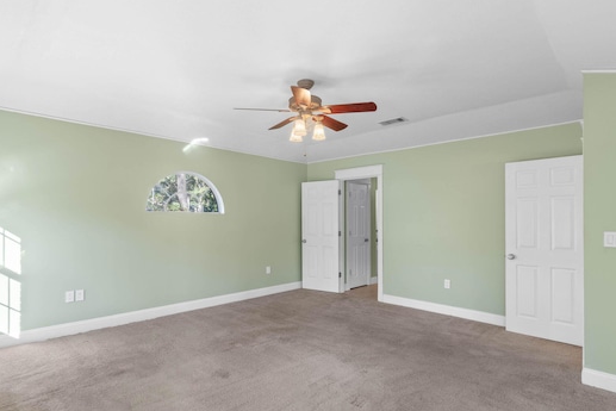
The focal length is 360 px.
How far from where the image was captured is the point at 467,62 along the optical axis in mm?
2869

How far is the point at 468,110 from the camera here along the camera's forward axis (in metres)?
4.06

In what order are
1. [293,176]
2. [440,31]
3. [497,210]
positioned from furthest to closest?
1. [293,176]
2. [497,210]
3. [440,31]

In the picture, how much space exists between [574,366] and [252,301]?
12.9 feet

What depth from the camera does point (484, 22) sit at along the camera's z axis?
2272 millimetres

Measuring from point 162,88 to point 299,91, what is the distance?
145cm

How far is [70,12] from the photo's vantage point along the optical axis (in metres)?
2.08

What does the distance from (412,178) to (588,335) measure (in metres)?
2.95

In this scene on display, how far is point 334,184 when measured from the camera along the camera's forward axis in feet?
20.3

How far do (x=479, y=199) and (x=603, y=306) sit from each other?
83.7 inches

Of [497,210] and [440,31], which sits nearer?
[440,31]

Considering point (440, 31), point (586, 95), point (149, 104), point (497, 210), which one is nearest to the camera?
point (440, 31)

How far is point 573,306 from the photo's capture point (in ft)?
12.4

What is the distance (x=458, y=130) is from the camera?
4613 mm

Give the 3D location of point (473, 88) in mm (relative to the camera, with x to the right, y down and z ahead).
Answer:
(1536, -1084, 3430)

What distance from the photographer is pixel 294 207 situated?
651 cm

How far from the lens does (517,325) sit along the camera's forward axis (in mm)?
4122

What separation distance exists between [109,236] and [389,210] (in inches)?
153

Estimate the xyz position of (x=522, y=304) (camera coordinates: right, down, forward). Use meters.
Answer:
(2.43, 1.13, 4.11)

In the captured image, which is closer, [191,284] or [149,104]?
[149,104]

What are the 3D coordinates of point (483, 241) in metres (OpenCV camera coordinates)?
(2.23, 0.46, 4.64)

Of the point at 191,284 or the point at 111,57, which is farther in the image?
the point at 191,284

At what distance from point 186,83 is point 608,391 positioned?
418cm
